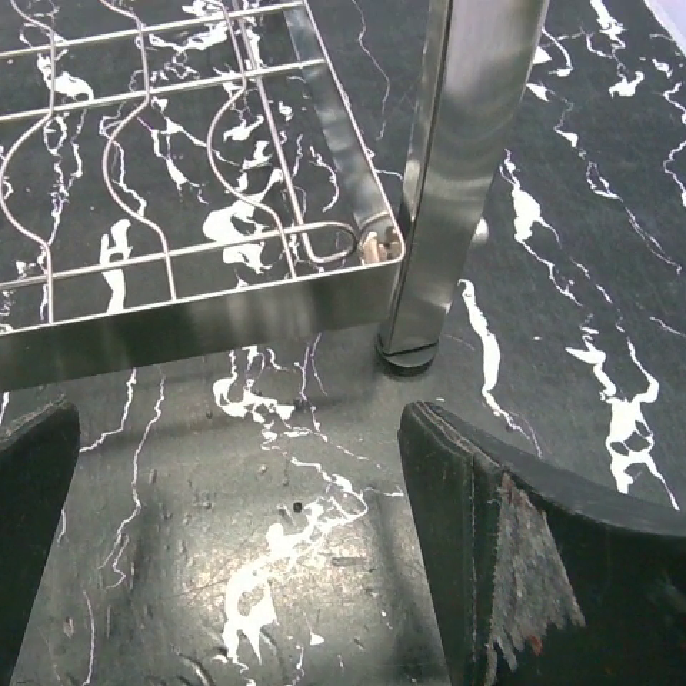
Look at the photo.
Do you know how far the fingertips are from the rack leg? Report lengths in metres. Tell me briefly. roughly 0.099 m
